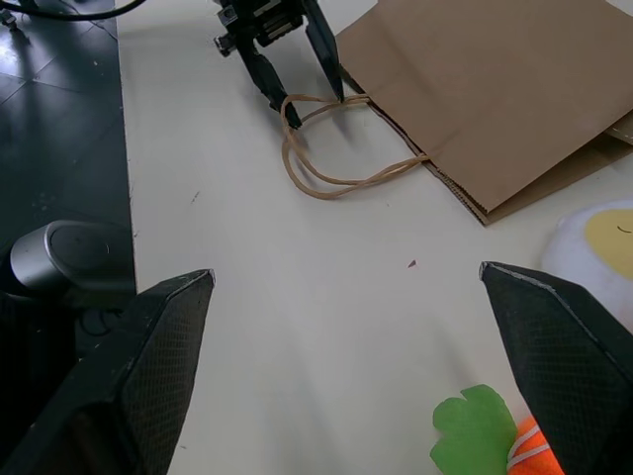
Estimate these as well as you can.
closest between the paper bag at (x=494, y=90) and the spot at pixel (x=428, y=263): The spot at pixel (x=428, y=263).
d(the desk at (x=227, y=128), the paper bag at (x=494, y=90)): 7.4 inches.
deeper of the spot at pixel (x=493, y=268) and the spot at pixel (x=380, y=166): The spot at pixel (x=380, y=166).
